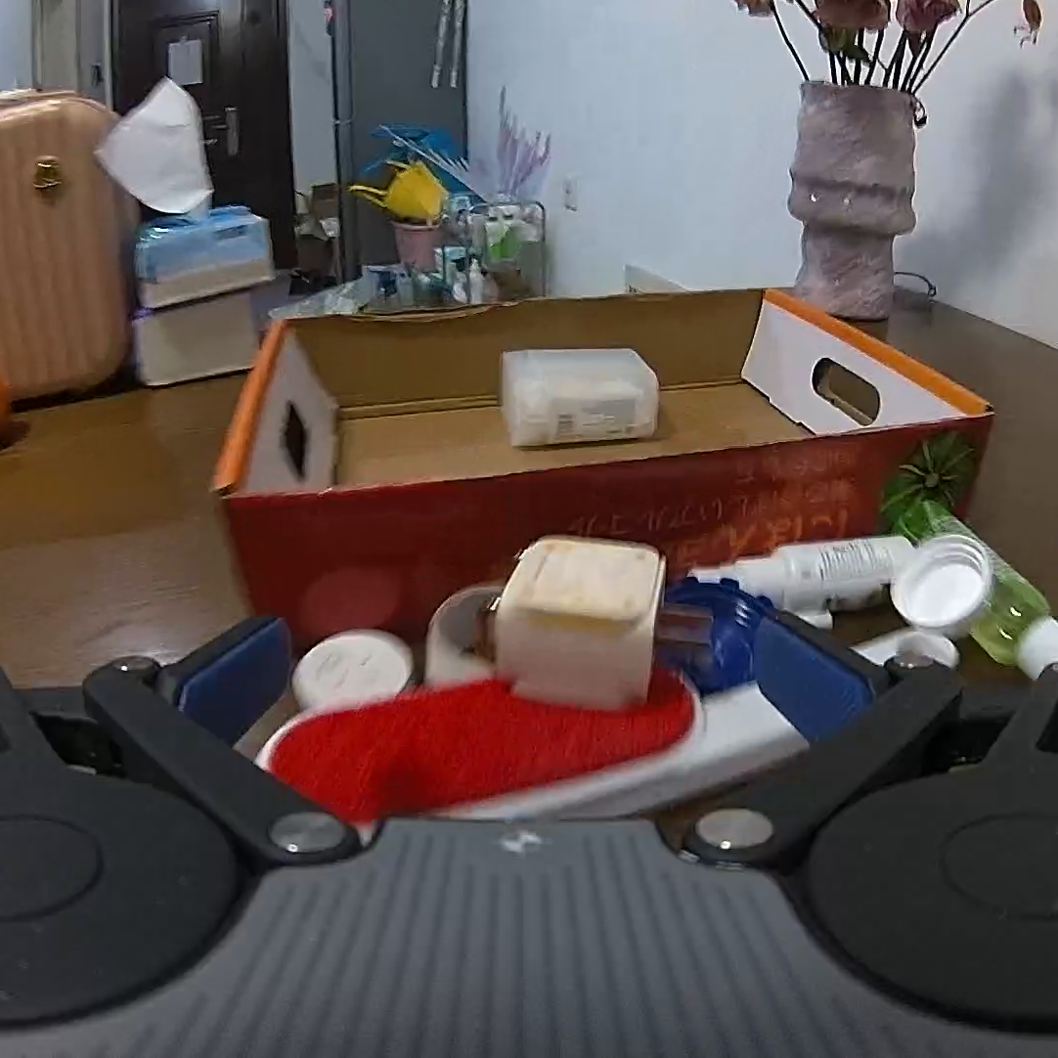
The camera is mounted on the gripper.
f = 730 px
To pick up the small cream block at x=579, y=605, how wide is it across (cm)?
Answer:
Looks like 4.1 cm.
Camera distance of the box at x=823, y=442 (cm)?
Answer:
That's 26.1 cm.
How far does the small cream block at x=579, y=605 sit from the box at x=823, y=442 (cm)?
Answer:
roughly 13.1 cm
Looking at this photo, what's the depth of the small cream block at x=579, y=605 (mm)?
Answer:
Estimated at 186 mm.
